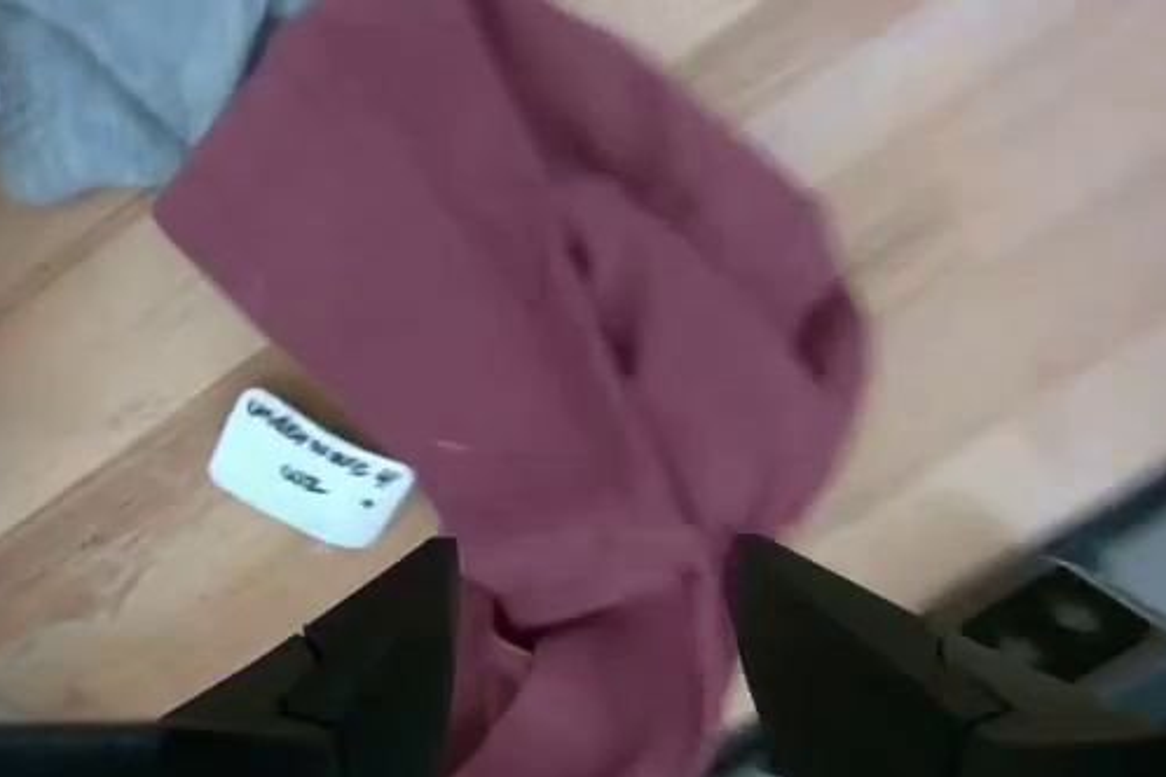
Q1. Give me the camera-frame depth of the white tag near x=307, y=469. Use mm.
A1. 203 mm.

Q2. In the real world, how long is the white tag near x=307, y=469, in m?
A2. Best guess, 0.051 m.

